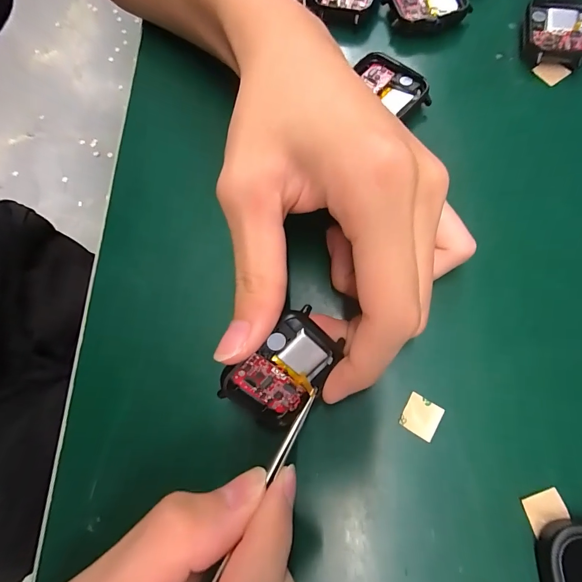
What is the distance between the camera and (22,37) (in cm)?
134.9

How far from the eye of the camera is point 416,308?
0.337ft

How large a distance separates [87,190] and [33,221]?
0.898m

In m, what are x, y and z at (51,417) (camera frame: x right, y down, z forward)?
(-0.200, 0.107, 0.295)

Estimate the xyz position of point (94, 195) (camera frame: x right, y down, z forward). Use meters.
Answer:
(-0.632, -0.310, 1.140)

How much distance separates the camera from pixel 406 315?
105 mm

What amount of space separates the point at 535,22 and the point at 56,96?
5.009ft

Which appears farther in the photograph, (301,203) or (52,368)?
(52,368)

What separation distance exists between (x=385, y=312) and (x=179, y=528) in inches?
3.45

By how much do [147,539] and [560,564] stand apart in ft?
0.462

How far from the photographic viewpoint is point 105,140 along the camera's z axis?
116.1cm

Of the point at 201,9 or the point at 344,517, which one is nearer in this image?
the point at 201,9

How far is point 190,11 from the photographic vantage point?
0.173m

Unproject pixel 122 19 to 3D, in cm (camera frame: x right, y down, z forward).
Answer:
(-64.0, -104.1, 134.7)

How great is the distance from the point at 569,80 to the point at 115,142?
126.4 cm

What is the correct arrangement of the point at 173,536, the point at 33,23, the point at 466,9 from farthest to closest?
1. the point at 33,23
2. the point at 466,9
3. the point at 173,536

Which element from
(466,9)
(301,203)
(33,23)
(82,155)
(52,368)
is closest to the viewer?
(301,203)

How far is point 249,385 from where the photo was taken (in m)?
0.134

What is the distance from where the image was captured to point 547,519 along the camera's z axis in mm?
125

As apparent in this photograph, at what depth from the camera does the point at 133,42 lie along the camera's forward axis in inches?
51.91

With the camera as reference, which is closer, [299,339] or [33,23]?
[299,339]

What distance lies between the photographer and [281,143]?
4.75 inches

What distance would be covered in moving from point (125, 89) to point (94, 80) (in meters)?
0.098
